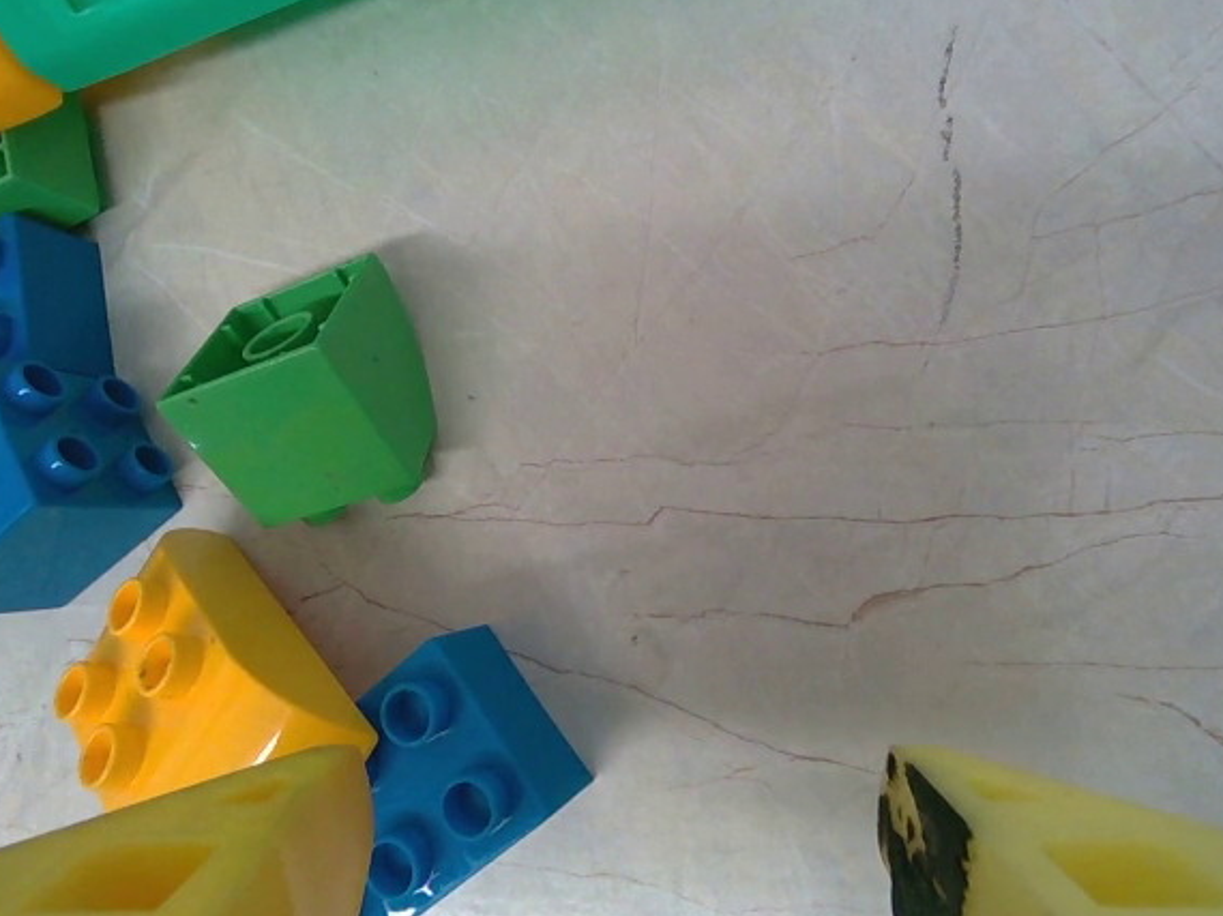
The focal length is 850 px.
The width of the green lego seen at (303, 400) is 4.0 cm.
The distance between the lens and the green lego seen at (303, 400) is 12.8 cm.
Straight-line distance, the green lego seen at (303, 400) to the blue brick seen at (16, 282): 7.9 cm.
